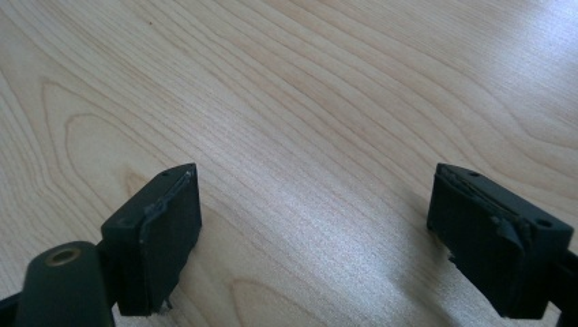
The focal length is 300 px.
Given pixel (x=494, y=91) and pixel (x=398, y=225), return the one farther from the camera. pixel (x=494, y=91)
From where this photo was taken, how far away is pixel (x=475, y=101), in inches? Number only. 5.0
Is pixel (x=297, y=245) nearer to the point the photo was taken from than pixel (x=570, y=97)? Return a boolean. True
